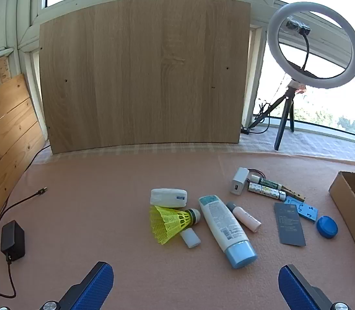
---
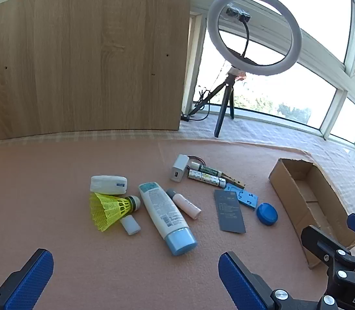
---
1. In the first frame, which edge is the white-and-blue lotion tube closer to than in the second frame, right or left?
Right.
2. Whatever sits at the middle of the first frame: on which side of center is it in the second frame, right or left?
Left.
